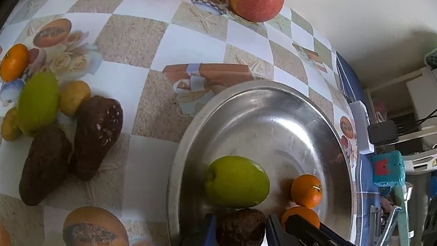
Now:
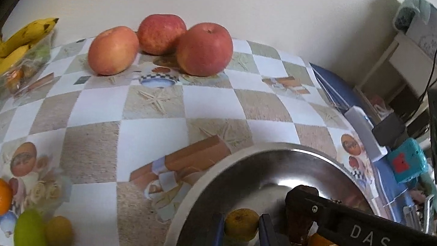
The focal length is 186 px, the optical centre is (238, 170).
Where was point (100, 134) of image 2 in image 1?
[146, 27]
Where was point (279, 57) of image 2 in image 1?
[312, 33]
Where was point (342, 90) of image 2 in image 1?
[354, 86]
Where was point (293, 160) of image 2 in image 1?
[302, 109]
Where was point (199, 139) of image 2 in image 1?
[233, 63]
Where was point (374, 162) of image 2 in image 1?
[361, 154]
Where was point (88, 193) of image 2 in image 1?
[118, 71]
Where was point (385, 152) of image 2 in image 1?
[372, 150]
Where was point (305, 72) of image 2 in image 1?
[329, 56]
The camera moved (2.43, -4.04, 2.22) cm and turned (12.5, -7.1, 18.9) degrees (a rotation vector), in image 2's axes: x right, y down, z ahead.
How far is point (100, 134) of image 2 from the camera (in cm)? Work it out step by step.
Match in image 1: (146, 27)
Lens distortion: too large to triangulate
Depth ≈ 14.1 cm
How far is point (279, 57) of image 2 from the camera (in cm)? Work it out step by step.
Match in image 1: (312, 33)
Lens distortion: too large to triangulate
Depth ≈ 33.3 cm
